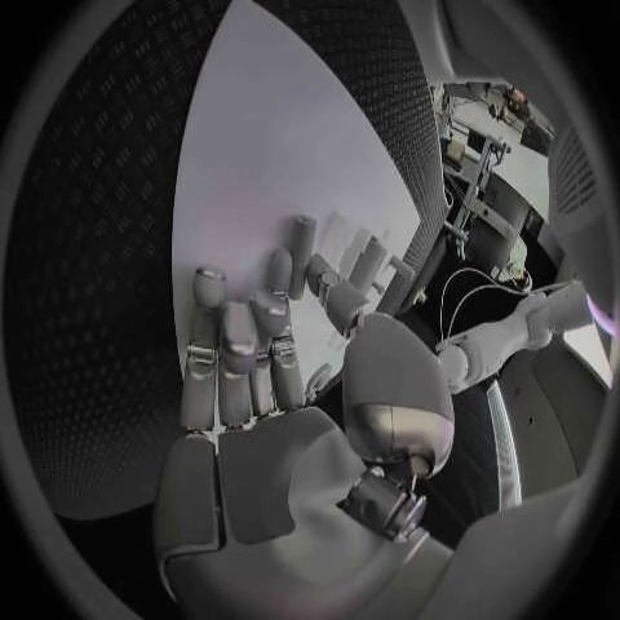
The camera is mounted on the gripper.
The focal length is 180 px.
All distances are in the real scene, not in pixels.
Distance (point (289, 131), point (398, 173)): 0.150 metres
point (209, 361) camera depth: 0.086 metres
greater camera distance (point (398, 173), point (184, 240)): Point (398, 173)
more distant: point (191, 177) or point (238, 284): Point (238, 284)
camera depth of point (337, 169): 0.110 metres
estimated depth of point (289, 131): 0.076 metres
